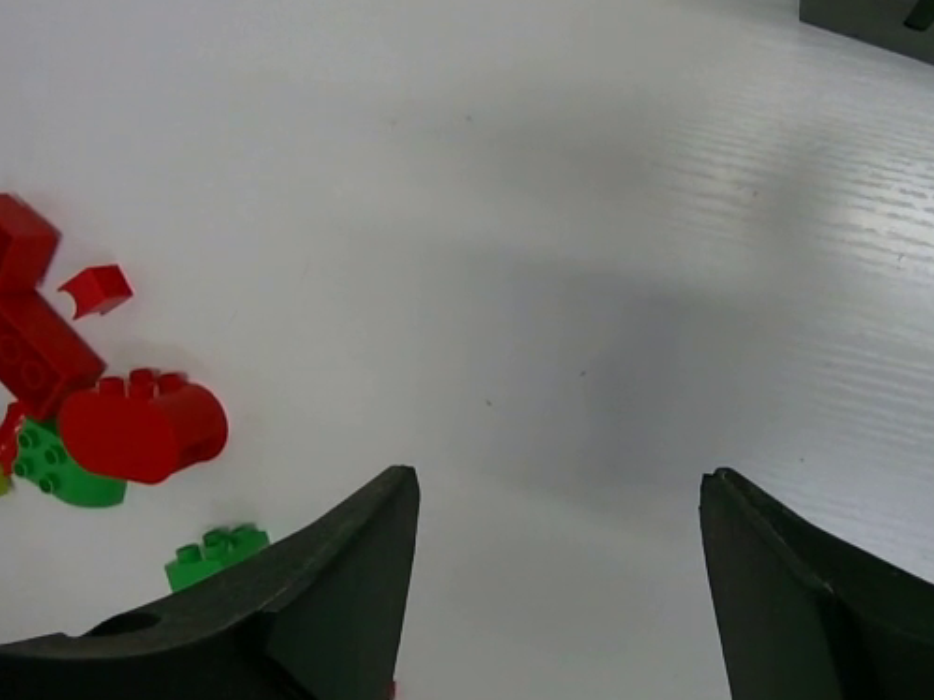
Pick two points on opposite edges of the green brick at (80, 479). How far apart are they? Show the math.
True size ≈ 5.2 cm
Edge pixels: (18, 439), (117, 503)
Apparent size = √((117 - 18)² + (503 - 439)²) = 118 px
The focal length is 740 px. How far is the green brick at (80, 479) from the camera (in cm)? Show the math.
Distance from the camera = focal length × true size / apparent size = 740 × 5.2 / 118 = 32.6 cm
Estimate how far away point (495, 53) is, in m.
0.26
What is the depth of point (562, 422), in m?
0.28
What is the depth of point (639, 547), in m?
0.29
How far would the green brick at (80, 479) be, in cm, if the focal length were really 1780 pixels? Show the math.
Distance from the camera = focal length × true size / apparent size = 1780 × 5.2 / 118 = 78.4 cm
